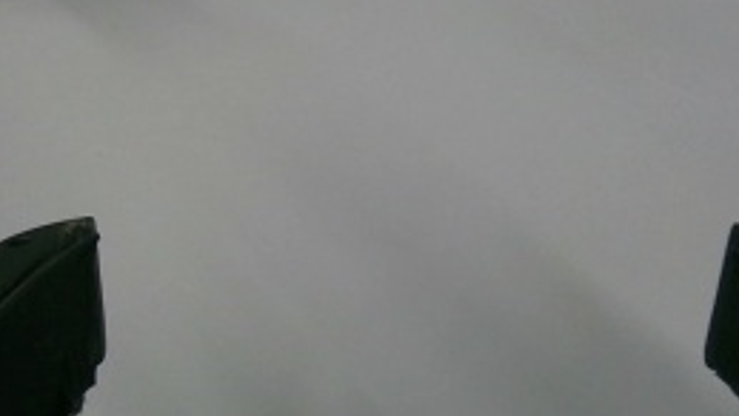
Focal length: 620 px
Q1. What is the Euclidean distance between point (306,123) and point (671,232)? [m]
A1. 0.125 meters

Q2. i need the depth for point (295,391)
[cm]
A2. 16.4 centimeters

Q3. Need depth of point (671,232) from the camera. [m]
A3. 0.193 meters

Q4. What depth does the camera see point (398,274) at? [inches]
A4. 7.3 inches

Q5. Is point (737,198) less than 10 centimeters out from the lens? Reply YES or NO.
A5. NO

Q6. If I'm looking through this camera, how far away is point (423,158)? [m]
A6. 0.213 meters

